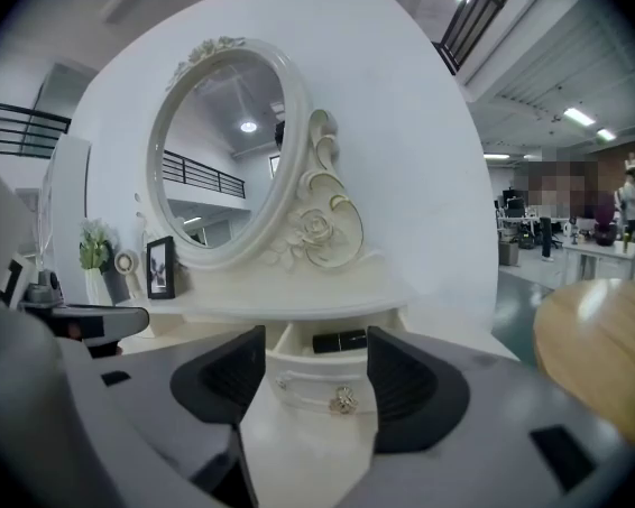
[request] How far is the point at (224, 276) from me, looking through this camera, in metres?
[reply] That's 0.362 m.
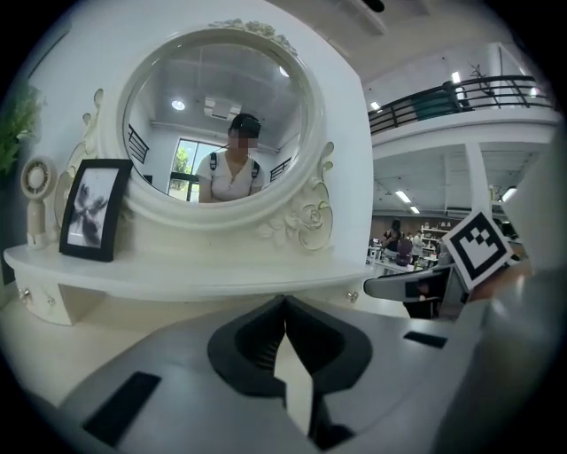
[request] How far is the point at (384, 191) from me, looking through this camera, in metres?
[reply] That's 3.514 m.
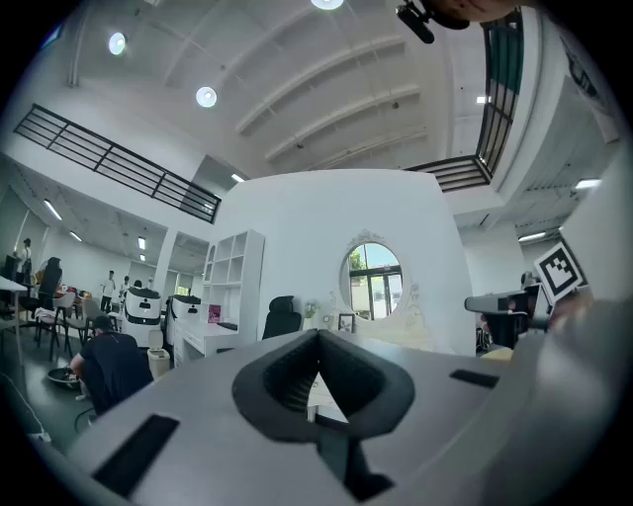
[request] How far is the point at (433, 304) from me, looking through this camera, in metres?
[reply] That's 0.779 m.
